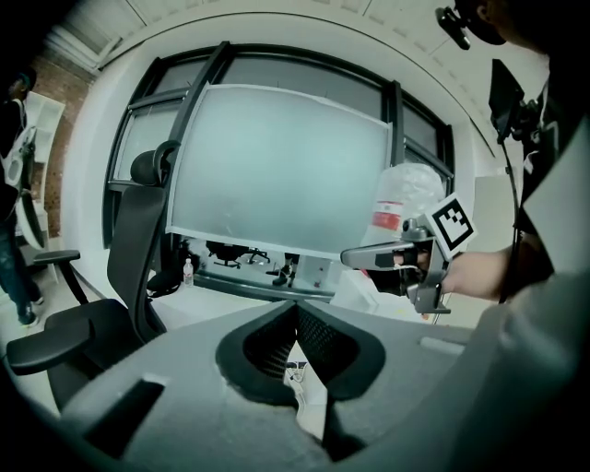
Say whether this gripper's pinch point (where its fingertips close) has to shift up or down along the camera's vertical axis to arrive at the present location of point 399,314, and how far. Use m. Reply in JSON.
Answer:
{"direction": "down", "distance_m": 0.245}

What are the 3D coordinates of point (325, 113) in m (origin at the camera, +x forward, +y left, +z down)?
(0.861, -0.231, -0.919)

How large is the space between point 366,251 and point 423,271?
99 mm

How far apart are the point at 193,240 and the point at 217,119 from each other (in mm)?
977

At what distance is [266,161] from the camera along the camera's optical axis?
893 millimetres

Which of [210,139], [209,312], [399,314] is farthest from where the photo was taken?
[210,139]

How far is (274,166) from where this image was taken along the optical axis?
2.963 feet

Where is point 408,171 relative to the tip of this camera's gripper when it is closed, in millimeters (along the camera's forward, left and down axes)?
(292, -406, -279)

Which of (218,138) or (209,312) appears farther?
(218,138)

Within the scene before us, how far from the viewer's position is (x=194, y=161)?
0.833m

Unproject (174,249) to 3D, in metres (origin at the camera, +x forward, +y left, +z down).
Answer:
(0.932, 0.999, 0.133)

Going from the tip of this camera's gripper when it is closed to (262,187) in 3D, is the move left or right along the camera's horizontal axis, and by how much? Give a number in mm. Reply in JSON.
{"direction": "left", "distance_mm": 239}

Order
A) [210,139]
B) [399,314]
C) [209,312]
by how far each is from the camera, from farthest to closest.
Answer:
[210,139] > [209,312] > [399,314]

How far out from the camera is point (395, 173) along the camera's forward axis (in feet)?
1.446

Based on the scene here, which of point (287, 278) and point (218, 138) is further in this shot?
point (287, 278)

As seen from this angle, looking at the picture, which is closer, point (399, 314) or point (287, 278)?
point (399, 314)

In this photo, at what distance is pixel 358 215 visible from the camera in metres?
1.020

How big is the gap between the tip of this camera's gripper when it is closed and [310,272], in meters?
1.263

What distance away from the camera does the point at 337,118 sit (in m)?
0.876

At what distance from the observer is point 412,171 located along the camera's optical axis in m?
0.395

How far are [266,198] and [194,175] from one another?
58.9cm

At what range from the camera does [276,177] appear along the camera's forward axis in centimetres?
91.7

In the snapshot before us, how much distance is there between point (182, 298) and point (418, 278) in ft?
3.828

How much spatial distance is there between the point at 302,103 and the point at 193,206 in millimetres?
1141

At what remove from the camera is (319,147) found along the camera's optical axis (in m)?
0.907

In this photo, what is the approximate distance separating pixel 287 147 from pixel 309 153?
161 millimetres

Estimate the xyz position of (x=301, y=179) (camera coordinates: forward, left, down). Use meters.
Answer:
(0.936, -0.043, -0.379)
